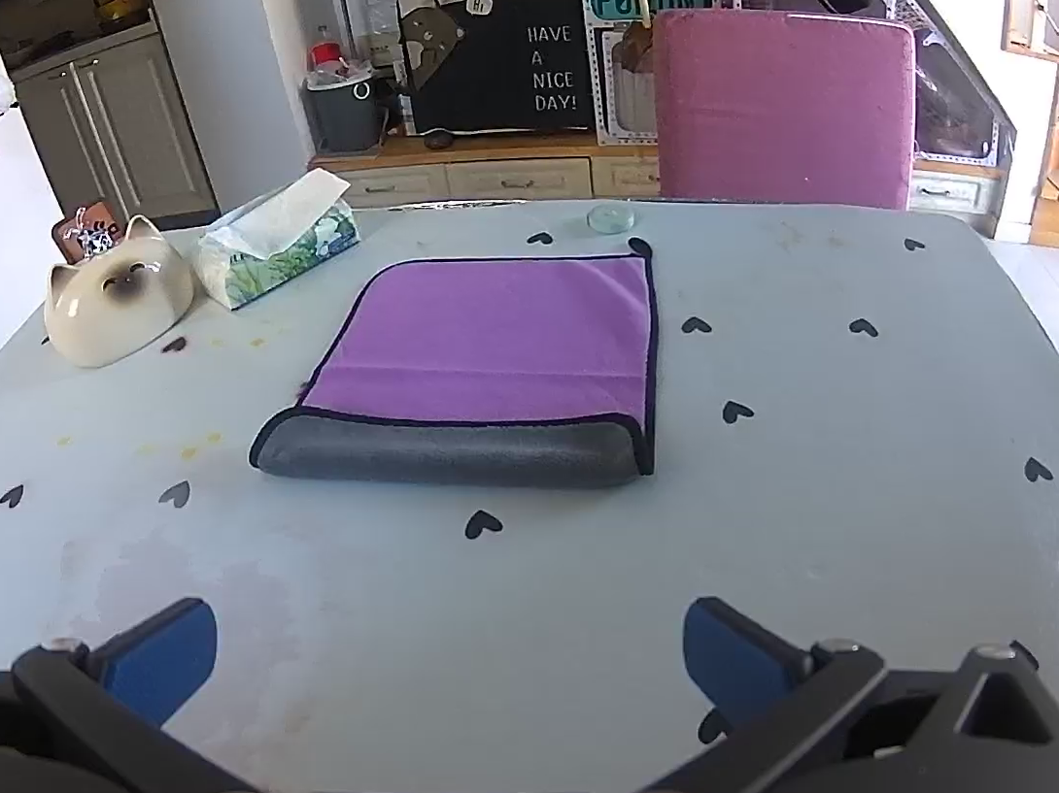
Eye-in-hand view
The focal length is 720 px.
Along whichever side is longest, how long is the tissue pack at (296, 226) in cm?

18.2

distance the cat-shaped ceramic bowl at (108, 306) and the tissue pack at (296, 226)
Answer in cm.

22.4

